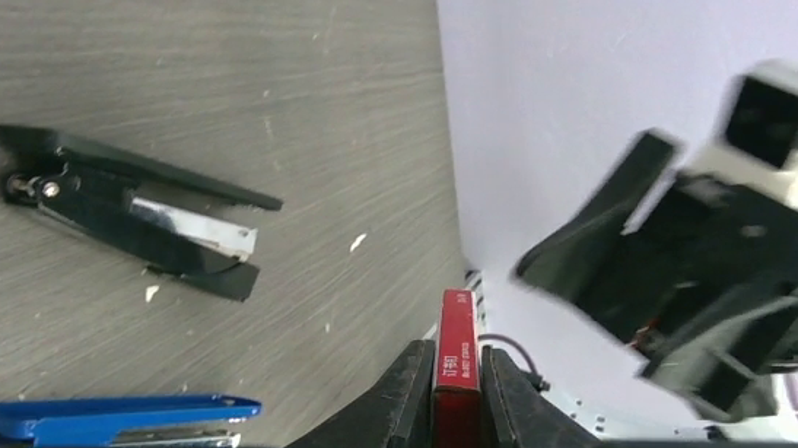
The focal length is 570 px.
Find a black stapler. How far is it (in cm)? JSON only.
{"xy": [85, 183], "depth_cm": 25.3}
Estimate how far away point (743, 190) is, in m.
0.283
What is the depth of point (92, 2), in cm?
28.3
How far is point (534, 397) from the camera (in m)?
0.104
